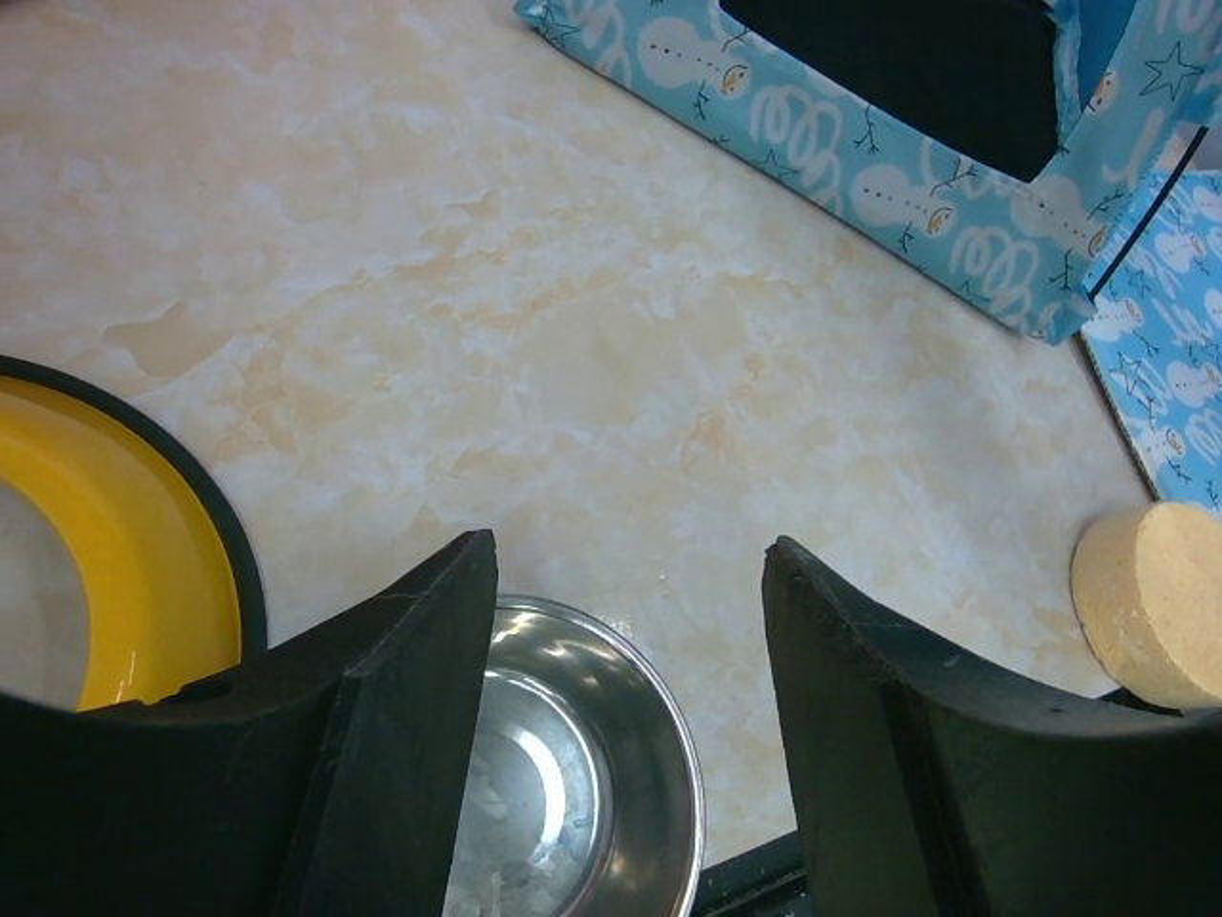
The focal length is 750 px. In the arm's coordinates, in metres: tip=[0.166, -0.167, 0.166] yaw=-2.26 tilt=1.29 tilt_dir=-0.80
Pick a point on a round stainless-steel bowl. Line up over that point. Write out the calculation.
Round stainless-steel bowl: at (583, 803)
Spot straight below the gripper: (478, 659)
Error right in the image: about 0.043 m
Error up in the image: about -0.050 m
Image right, in the arm's axes = (cos(yaw), sin(yaw)) = (cos(-2.26), sin(-2.26)) = (-0.636, -0.772)
Image up, in the arm's axes = (-sin(yaw), cos(yaw)) = (0.772, -0.636)
Move = error right * image right + error up * image up = 0.043 * (-0.636, -0.772) + (-0.050) * (0.772, -0.636) = (-0.066, -0.001) m
Target = tip + move = (0.166, -0.167) + (-0.066, -0.001) = (0.100, -0.168) m
Length of the move = sqrt((-0.066)^2 + (-0.001)^2) = 0.066 m
Lined up before moving (within 0.02 m)? 0.066 >= 0.02, so no
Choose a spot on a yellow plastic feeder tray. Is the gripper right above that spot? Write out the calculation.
Yellow plastic feeder tray: at (149, 530)
Spot straight below the gripper: (478, 659)
Error right in the image: about -0.112 m
Error up in the image: about 0.029 m
Image right, in the arm's axes = (cos(yaw), sin(yaw)) = (cos(-2.26), sin(-2.26)) = (-0.636, -0.772)
Image up, in the arm's axes = (-sin(yaw), cos(yaw)) = (0.772, -0.636)
Move = error right * image right + error up * image up = -0.112 * (-0.636, -0.772) + 0.029 * (0.772, -0.636) = (0.094, 0.068) m
Target = tip + move = (0.166, -0.167) + (0.094, 0.068) = (0.260, -0.099) m
Length of the move = sqrt(0.094^2 + 0.068^2) = 0.116 m
Lined up (within 0.02 m)? 0.116 >= 0.02, so no
